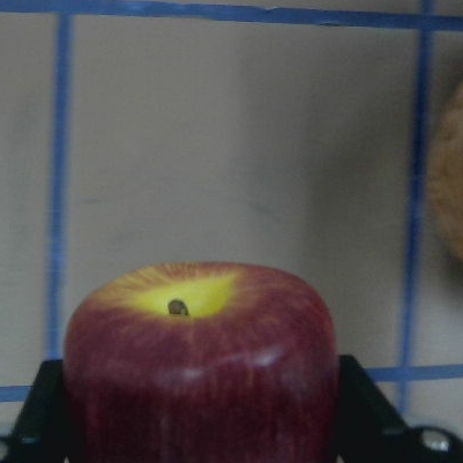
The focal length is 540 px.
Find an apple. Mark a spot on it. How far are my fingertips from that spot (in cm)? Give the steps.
Where the fingertips would meet: pixel (195, 379), depth: about 16.0 cm
Apple: pixel (203, 361), depth: about 11.4 cm
Ahead = object depth - fingertip depth = 11.4 - 16.0 = -4.6 cm
Right of the fingertips: about -0.2 cm
Down from the fingertips: about -2.0 cm
Distance = sqrt(ahead^2 + right^2 + down^2) = sqrt((-4.6)^2 + (-0.2)^2 + (-2.0)^2) = 5.0 cm
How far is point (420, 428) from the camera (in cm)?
10.7
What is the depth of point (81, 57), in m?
0.32
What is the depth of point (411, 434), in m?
0.11
